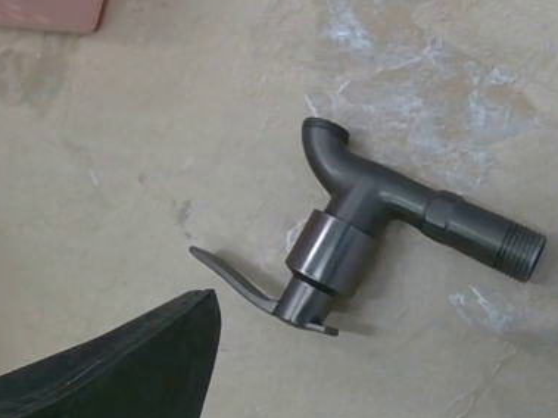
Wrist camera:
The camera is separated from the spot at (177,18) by 31 centimetres.
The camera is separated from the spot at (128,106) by 32 centimetres.
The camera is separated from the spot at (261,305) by 26 centimetres.
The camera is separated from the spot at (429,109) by 25 centimetres.
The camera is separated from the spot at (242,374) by 28 centimetres.
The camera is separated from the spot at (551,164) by 23 centimetres.
